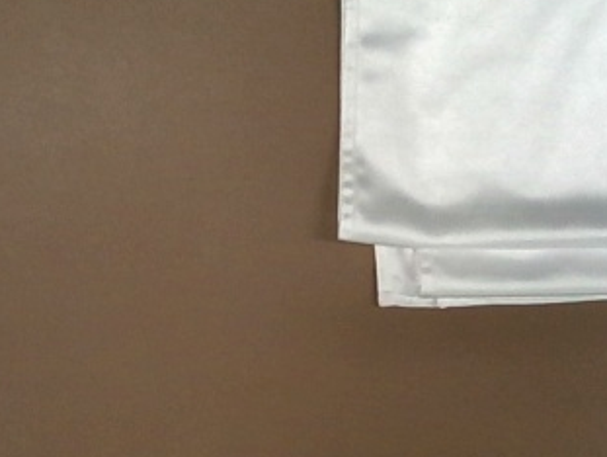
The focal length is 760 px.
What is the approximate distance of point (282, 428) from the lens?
1.999 feet

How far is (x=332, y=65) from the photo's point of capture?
57.8 centimetres

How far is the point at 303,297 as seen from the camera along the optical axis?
23.53 inches

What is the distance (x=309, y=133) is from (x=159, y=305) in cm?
18.0

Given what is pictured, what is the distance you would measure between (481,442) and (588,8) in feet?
1.129

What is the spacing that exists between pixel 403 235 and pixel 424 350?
0.317 ft

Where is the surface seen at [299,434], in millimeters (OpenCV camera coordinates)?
(-4, 166, 610)

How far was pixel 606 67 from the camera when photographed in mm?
577

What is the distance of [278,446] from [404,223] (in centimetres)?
20.7

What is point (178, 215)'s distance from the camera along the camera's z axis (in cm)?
59.0

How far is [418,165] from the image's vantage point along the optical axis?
0.580m

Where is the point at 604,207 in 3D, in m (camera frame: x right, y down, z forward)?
(0.227, -0.015, 0.584)

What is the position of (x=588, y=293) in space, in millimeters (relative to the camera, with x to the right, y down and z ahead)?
(219, 50, 592)

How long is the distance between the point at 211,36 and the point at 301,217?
0.155 meters

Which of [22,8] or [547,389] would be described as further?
[547,389]

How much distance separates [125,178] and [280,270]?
0.140 meters

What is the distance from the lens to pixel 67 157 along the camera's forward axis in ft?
1.914

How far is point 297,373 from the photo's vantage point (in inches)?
23.79

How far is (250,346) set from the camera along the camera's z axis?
1.973ft
